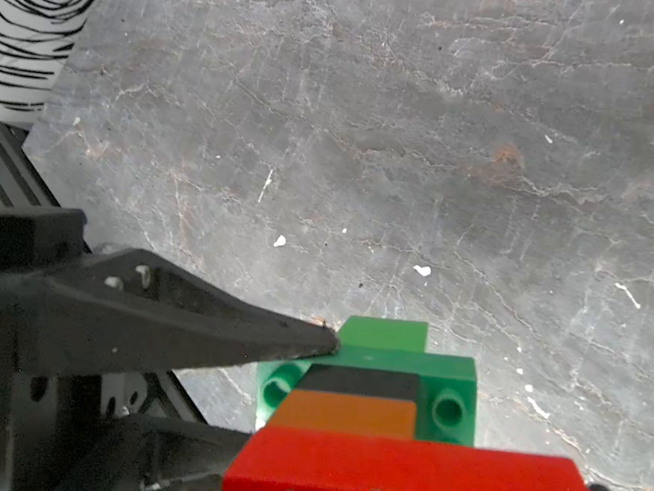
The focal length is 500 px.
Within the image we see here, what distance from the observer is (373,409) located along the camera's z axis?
12.3cm

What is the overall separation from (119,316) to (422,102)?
248 millimetres

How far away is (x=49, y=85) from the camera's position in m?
0.650

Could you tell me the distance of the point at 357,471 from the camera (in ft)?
0.296

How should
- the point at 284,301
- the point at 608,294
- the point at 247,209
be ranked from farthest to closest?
the point at 247,209 > the point at 284,301 > the point at 608,294

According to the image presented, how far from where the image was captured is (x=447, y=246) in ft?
0.993

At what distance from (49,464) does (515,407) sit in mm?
218

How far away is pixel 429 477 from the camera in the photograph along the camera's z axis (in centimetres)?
8.8

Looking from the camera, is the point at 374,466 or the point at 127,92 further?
the point at 127,92

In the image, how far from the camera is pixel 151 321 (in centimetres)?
13.3

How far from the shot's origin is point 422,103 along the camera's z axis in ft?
1.065

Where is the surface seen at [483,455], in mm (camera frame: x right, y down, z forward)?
(30, 37, 93)

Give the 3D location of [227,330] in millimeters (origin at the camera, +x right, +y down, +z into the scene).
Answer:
(-26, 21, 143)

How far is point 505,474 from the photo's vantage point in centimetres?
8.8

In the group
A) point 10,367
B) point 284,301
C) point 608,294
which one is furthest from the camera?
point 284,301

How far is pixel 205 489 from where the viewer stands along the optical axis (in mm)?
102

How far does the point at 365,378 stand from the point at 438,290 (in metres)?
0.172

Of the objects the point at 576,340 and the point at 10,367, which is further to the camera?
the point at 576,340

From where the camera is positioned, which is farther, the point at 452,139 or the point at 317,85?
the point at 317,85

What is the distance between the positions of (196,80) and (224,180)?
98mm

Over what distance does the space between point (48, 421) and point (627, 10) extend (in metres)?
0.314

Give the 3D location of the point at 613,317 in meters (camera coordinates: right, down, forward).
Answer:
(0.150, 0.035, 0.246)

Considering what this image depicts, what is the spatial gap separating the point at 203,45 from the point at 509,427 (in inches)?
14.95
